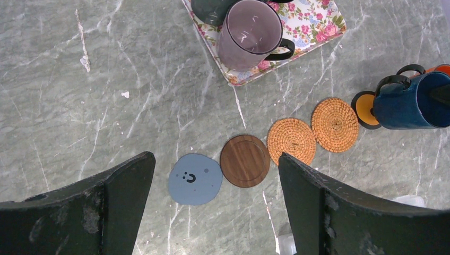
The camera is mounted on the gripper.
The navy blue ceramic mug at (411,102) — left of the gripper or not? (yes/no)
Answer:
no
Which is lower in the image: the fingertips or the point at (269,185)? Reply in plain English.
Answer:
The point at (269,185) is lower in the image.
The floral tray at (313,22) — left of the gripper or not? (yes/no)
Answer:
no
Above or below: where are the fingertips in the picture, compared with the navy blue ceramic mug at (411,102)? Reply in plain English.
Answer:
In the picture, the fingertips are below the navy blue ceramic mug at (411,102).
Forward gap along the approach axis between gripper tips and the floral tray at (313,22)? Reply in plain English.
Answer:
The floral tray at (313,22) lies ahead of the gripper tips, along the gripper axis, by 38.8 cm.
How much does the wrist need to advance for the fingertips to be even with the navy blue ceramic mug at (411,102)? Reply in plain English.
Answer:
In the pointing direction, the distance still to close between the jaws and the navy blue ceramic mug at (411,102) is 17.4 cm.
